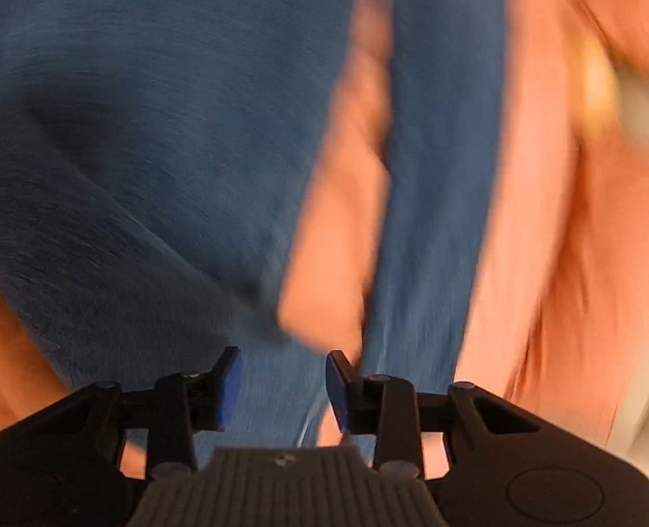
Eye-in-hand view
Q1. Which object lies further away from the lens, the spot at column 554, row 392 or the spot at column 609, row 129?
A1. spot at column 554, row 392

Q2. Quick one: depth of the spot at column 555, row 267? Answer in mm. Leave out the unit.
A2. 604

Q3. For this image, determine the depth of the spot at column 564, row 97. Answer in mm. Leave out the unit.
A3. 485

Q4. Let me know the depth of the spot at column 576, row 245. Answer in mm. Leave out the unit.
A4. 568

Q5. Roughly how far is the spot at column 576, row 245 from the spot at column 564, row 97 in the actual scene? Answer in mm. Leave out the unit.
A5. 255

Q6. Is the spot at column 582, row 152 at less than 240 mm from the camera? Yes or no?
A6. No

Q7. what is distance of the spot at column 565, row 240 to the camera
Answer in mm. Leave out the unit.
A7. 587

Q8. How far is the spot at column 565, row 240 from the spot at column 554, row 392? Answer in mm. Leave out the unit.
A8. 286

